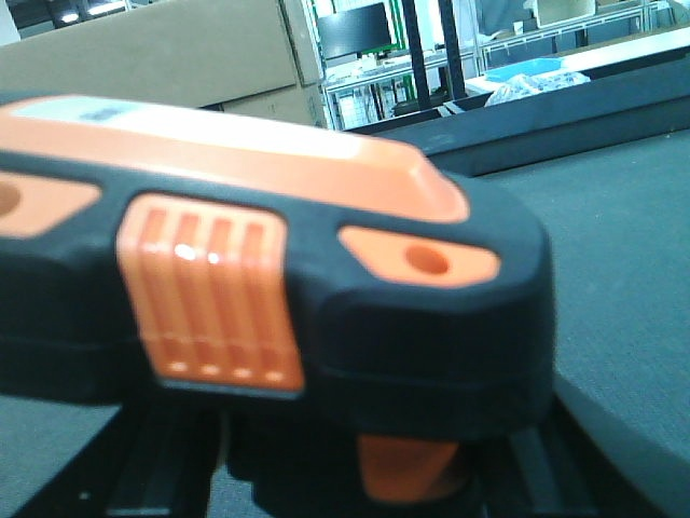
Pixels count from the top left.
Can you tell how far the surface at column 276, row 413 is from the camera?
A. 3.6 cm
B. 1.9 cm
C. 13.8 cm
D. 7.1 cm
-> D
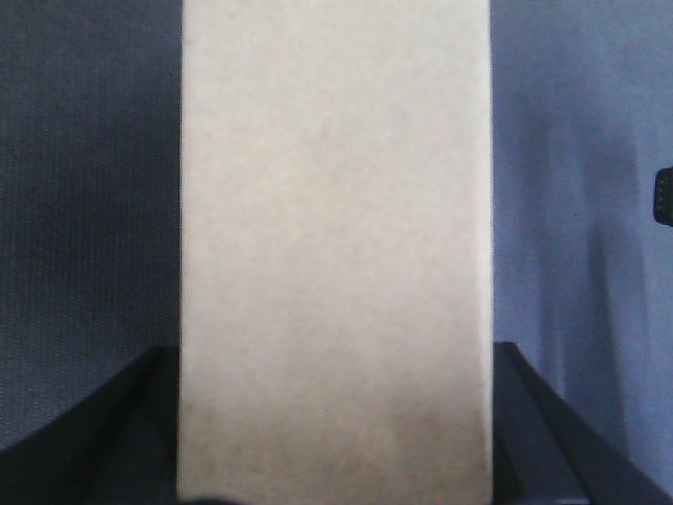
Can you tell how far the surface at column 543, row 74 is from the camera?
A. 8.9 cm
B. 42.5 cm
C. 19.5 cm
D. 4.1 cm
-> B
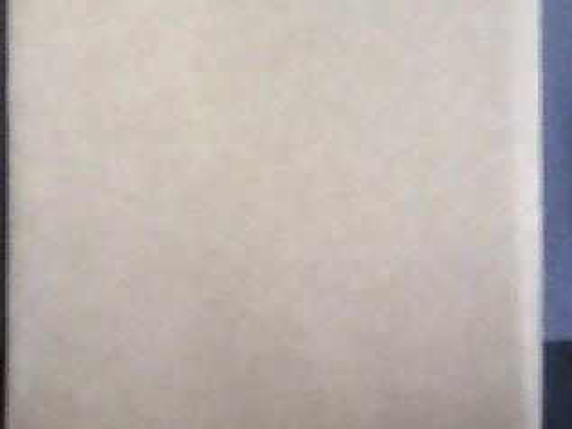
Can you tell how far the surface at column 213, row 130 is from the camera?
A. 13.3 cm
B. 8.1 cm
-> B
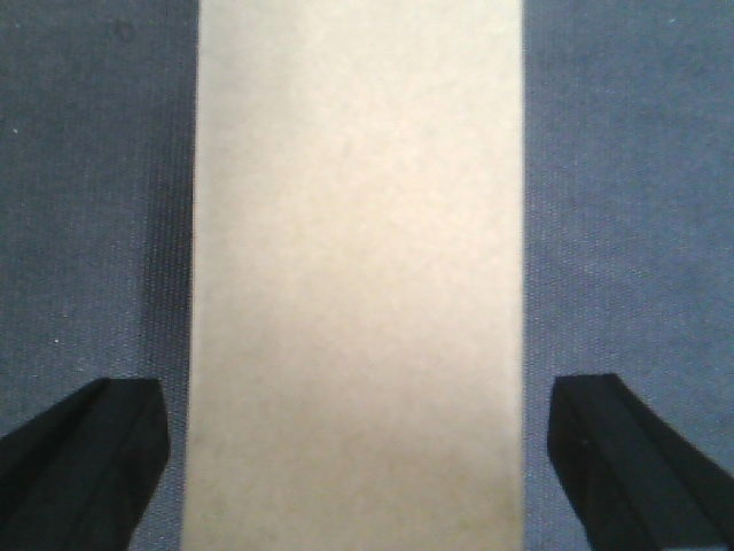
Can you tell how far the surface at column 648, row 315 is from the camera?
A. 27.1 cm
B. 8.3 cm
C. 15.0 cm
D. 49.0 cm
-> A
